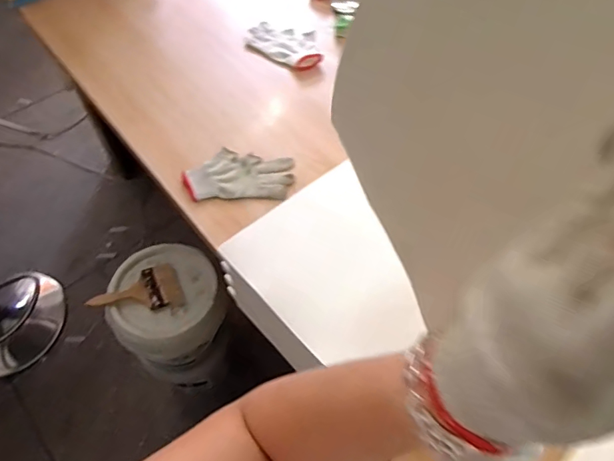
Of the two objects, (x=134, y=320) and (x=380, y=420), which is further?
(x=134, y=320)

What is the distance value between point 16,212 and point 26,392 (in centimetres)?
63.6

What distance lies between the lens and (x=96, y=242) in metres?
1.714

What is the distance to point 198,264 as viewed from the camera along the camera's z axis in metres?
1.121

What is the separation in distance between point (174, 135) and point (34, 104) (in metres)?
1.546

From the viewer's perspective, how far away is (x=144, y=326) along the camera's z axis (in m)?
1.044

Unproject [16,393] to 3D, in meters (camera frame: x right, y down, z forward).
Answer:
(-0.854, 0.479, 1.419)

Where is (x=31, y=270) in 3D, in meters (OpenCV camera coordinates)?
(-0.927, 0.133, 1.621)

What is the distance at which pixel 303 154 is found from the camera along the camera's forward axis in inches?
36.79

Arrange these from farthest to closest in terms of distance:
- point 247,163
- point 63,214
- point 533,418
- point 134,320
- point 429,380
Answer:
point 63,214, point 134,320, point 247,163, point 429,380, point 533,418

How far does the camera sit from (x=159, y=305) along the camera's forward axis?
1069 millimetres

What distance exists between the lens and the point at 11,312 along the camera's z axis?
59.35 inches

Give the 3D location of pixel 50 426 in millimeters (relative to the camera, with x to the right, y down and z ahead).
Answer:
(-760, 580, 1426)

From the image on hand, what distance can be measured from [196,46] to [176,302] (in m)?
0.573

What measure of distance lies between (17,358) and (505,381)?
1.678m

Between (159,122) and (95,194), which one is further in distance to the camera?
(95,194)

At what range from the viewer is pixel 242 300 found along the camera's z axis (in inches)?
27.18

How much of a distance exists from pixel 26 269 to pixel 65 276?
0.136 m

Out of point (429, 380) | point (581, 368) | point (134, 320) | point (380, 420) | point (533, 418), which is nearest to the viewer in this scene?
point (581, 368)

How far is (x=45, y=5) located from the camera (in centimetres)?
116.7

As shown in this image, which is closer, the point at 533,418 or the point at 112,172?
the point at 533,418

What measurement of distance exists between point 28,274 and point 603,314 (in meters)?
1.713

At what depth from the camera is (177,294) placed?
1.084m
